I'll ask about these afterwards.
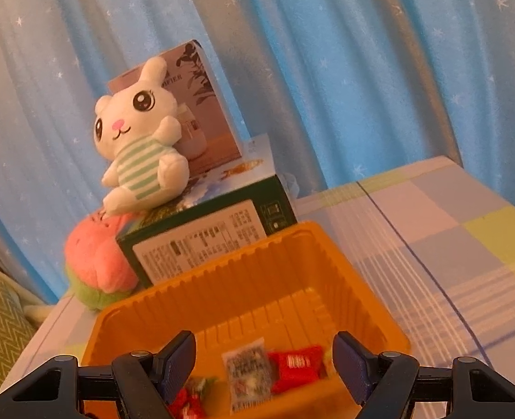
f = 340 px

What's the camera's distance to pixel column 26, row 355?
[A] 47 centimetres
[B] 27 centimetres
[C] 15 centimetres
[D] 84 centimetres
[A] 47 centimetres
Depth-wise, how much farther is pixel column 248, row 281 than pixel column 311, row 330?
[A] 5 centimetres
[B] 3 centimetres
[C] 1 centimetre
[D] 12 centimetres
[A] 5 centimetres
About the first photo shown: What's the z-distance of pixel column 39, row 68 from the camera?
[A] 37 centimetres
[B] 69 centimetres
[B] 69 centimetres
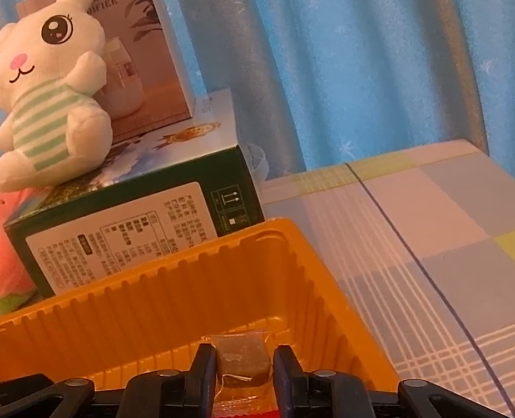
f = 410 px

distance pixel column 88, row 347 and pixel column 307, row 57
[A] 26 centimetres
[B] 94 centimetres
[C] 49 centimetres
[C] 49 centimetres
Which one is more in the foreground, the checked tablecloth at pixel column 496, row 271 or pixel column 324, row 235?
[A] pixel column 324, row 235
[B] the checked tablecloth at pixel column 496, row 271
[B] the checked tablecloth at pixel column 496, row 271
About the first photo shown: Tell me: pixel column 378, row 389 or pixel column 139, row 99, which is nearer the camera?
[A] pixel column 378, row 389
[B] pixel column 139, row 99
[A] pixel column 378, row 389
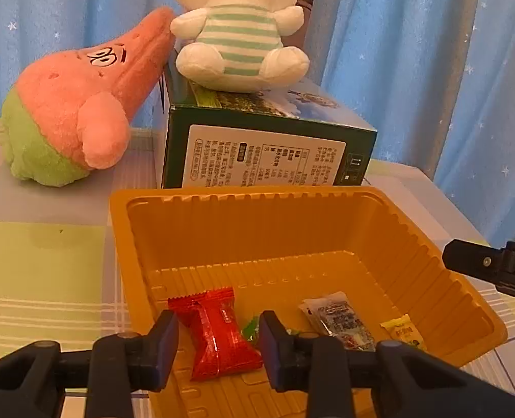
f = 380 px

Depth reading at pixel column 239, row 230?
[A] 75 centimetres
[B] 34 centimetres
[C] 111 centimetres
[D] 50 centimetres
[B] 34 centimetres
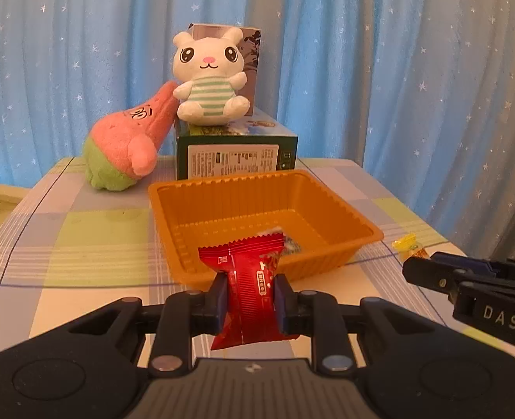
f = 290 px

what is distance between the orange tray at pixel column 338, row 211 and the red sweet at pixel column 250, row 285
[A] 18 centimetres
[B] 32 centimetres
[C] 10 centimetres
[B] 32 centimetres
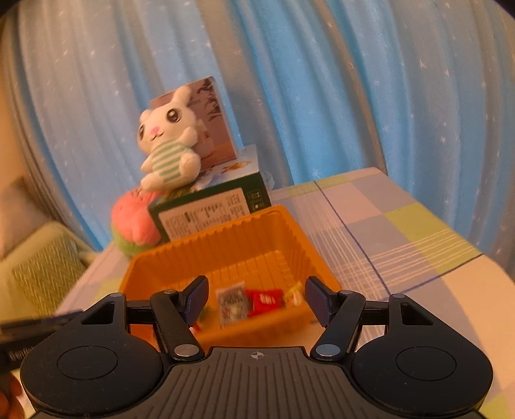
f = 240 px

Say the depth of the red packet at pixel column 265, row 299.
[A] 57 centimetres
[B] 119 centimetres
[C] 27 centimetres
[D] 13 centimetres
[C] 27 centimetres
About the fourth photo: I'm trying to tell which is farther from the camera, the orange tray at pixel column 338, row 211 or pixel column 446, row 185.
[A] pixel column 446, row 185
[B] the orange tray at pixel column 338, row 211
[A] pixel column 446, row 185
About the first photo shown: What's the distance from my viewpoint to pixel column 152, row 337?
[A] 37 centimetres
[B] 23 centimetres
[A] 37 centimetres
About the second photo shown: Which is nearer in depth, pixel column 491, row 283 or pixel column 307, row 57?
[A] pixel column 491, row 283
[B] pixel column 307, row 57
[A] pixel column 491, row 283
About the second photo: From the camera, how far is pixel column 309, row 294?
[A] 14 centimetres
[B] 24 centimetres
[B] 24 centimetres
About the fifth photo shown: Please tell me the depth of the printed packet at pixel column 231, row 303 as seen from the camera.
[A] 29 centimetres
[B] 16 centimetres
[A] 29 centimetres
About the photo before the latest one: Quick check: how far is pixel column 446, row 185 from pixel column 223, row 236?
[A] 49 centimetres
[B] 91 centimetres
[B] 91 centimetres
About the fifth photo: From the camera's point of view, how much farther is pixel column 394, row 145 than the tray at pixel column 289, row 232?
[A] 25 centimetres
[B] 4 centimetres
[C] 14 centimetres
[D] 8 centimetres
[A] 25 centimetres
